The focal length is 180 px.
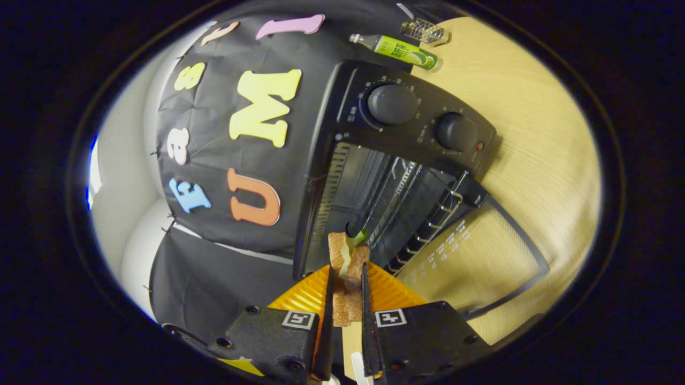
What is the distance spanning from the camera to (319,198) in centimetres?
16.9

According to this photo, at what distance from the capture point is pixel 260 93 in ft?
1.674

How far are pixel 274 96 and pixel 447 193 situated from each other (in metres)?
0.683

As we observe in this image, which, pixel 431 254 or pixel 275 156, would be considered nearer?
pixel 431 254

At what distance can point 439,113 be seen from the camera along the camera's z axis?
0.360ft

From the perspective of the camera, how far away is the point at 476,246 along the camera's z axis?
0.507 feet

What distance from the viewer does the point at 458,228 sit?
7.53 inches

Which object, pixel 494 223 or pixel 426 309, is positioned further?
pixel 494 223

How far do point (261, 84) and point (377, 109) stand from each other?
2.294ft

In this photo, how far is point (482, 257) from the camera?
139 millimetres

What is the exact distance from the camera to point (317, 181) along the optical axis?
0.153 meters

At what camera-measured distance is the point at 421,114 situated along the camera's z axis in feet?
0.364

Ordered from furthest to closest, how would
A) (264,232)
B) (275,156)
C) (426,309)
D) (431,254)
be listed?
1. (264,232)
2. (275,156)
3. (431,254)
4. (426,309)

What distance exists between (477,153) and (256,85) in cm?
78.0

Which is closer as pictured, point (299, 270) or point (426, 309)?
point (426, 309)

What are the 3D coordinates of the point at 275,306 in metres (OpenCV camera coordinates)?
(-0.039, 0.067, 0.073)

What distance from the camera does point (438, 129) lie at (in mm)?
119

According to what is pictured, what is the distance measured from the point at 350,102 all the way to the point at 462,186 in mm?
139

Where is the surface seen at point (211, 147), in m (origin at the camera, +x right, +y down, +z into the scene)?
(-0.685, -0.304, 0.652)

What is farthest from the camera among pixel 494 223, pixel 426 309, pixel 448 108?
pixel 494 223

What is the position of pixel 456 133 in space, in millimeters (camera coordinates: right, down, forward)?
(87, -60, 110)

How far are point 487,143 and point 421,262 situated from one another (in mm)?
219

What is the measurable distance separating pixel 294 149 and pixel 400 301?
66.1 centimetres
